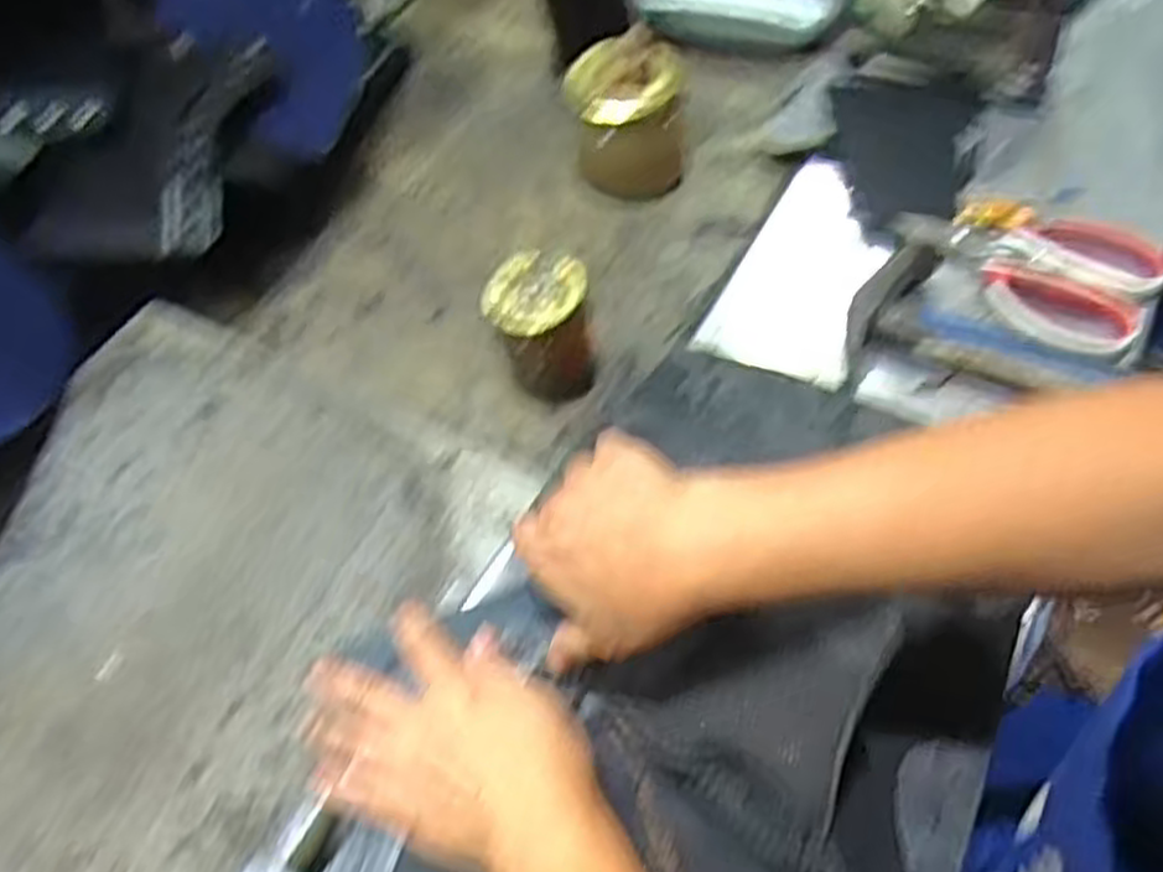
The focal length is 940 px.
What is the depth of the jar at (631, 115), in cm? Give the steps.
Opposite edges: (631, 28), (631, 202)
Actual size: about 12.7 cm
Apparent size = 202 - 28 = 174 px
Depth = focal length * actual size / apparent size = 940 * 12.7 / 174 = 68.6 cm
